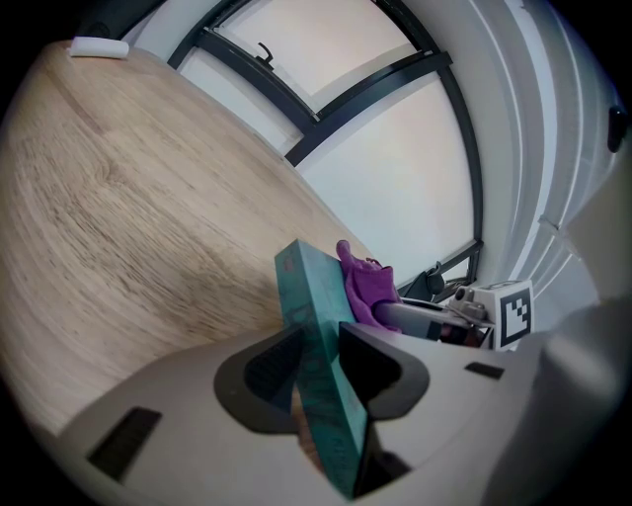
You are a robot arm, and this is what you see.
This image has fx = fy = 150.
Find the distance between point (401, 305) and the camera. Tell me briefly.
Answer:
Measured from the camera, point (401, 305) is 140 millimeters away.
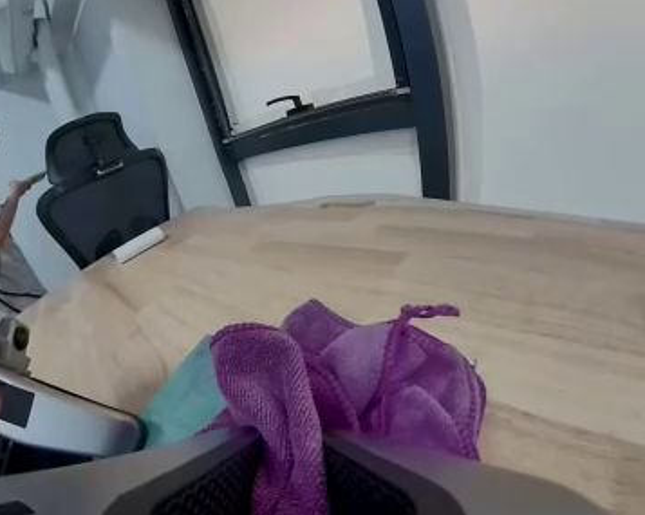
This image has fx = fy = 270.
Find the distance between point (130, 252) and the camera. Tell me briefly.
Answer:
Measured from the camera, point (130, 252) is 576 millimeters away.
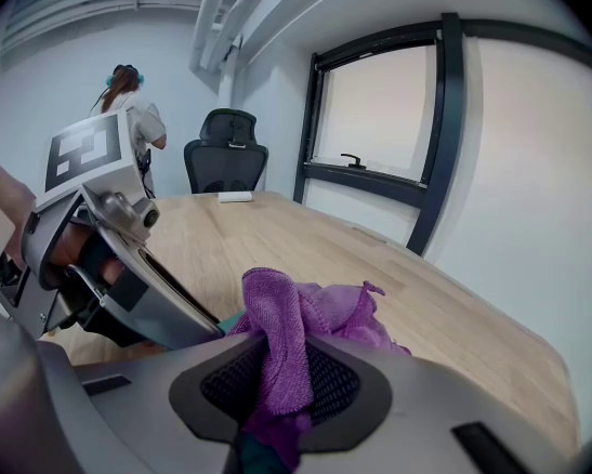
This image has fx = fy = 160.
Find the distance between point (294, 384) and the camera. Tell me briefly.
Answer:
Measured from the camera, point (294, 384) is 74 millimeters away.
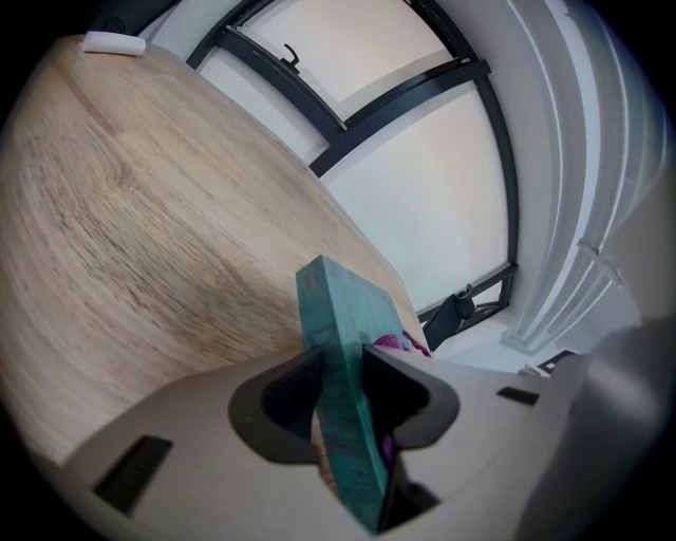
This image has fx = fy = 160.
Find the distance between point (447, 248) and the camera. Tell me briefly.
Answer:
Measured from the camera, point (447, 248) is 1044 millimeters away.
